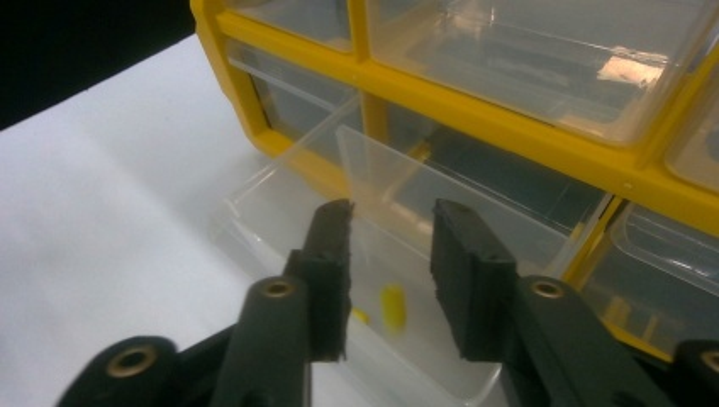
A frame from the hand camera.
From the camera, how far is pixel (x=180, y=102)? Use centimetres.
Approx. 38.9 cm
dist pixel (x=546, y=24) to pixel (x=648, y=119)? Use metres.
Approx. 0.043 m
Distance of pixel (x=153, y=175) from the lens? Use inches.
Approx. 12.7 in
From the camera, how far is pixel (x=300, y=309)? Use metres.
Approx. 0.064 m
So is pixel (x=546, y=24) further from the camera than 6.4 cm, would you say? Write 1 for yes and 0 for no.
1
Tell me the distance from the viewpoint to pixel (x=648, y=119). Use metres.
Approx. 0.111 m
